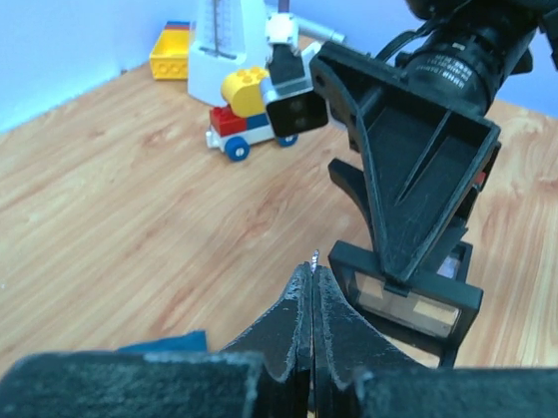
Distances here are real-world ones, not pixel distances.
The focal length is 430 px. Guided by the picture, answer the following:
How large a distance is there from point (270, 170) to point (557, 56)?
317 millimetres

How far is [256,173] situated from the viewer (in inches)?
19.60

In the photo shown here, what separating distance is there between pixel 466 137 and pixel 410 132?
0.086ft

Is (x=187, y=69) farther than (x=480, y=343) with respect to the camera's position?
Yes

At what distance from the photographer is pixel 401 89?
0.200 metres

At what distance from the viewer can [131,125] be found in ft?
1.848

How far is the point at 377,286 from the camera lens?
0.648ft

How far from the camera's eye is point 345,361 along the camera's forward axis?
0.240 feet

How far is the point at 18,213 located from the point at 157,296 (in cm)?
18.3

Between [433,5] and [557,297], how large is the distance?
0.946ft

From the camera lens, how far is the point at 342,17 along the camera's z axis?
2.520ft

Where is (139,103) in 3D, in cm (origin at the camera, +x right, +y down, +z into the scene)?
(-18.5, -14.1, 59.9)

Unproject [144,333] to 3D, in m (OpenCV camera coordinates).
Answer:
(-0.108, 0.101, 0.354)

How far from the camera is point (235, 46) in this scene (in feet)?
1.807

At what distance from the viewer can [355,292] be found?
21.7 centimetres

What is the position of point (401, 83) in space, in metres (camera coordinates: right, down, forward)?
(0.058, -0.059, 0.201)

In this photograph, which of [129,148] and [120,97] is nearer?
[129,148]

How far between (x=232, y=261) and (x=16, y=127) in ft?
1.140

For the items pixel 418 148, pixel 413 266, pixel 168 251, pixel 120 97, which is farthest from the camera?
pixel 120 97

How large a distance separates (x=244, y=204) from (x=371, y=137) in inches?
10.50

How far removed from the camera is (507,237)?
42.4 cm

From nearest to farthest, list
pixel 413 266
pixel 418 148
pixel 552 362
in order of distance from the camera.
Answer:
pixel 413 266 → pixel 418 148 → pixel 552 362

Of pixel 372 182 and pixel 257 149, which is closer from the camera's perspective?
pixel 372 182
